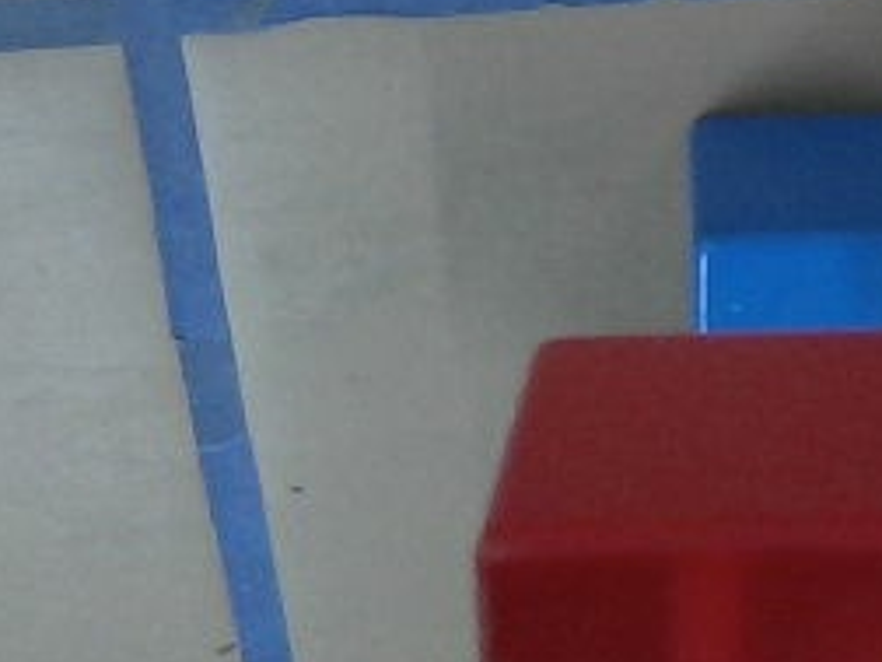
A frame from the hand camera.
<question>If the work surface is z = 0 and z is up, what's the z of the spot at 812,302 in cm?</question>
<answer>about 5.0 cm</answer>
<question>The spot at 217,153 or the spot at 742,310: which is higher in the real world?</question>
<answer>the spot at 742,310</answer>
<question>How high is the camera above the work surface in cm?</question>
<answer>about 26.2 cm</answer>
